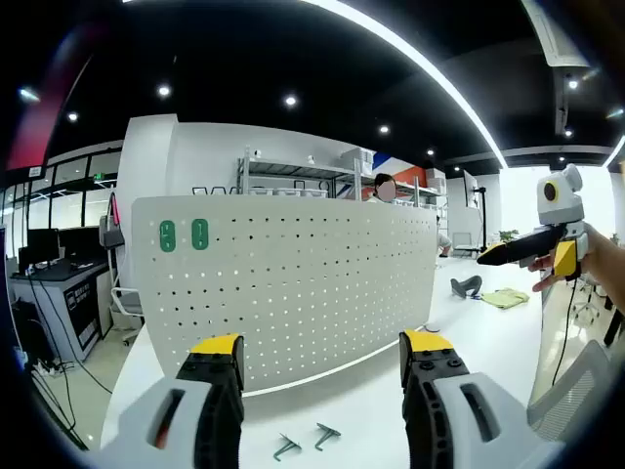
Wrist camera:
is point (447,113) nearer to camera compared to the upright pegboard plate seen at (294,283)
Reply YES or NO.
NO

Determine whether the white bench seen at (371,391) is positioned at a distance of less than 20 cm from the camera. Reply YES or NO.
NO

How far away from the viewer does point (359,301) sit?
41.2 cm

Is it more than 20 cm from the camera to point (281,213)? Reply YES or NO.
YES

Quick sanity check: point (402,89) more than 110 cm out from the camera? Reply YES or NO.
YES

